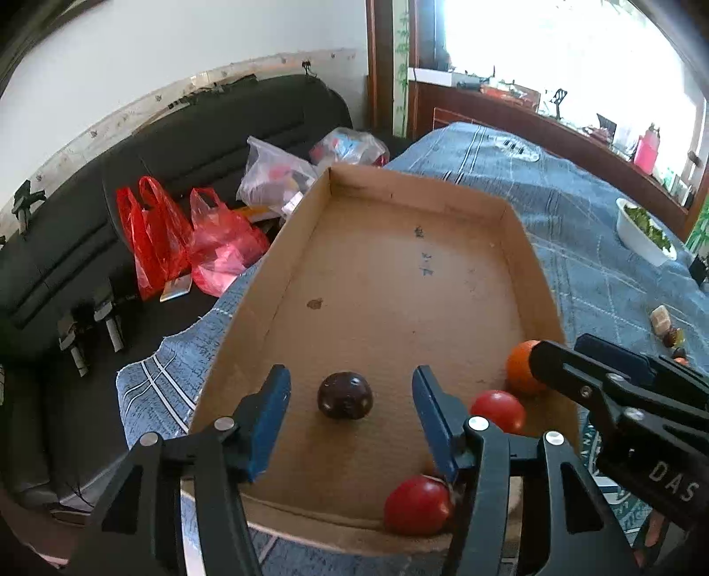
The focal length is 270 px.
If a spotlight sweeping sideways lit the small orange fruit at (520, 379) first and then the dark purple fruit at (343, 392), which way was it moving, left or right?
Left.
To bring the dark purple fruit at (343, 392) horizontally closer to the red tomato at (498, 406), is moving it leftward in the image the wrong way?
Yes.
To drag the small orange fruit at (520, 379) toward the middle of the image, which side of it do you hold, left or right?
Left.
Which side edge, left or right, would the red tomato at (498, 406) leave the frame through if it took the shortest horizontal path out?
Right.
